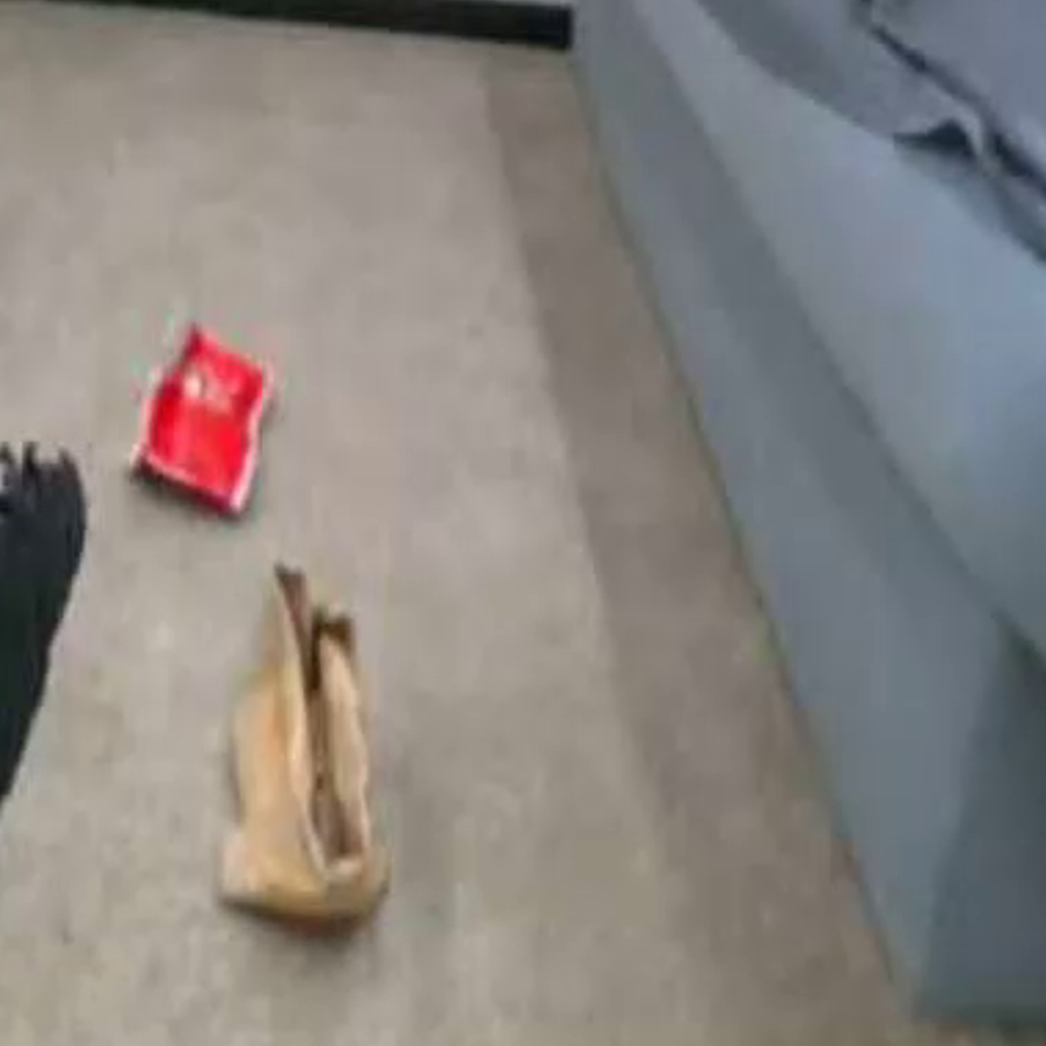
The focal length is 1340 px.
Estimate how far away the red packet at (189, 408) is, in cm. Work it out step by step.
Physical span ≈ 8.0 cm
Edges: (153, 390), (258, 444)
Apparent span = √((258 - 153)² + (444 - 390)²) = 118 px
Depth = focal length · physical span / apparent span = 1340 · 8.0 / 118 = 90.8 cm
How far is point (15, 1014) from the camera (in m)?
0.610
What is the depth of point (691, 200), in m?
1.133
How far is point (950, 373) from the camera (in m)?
0.597
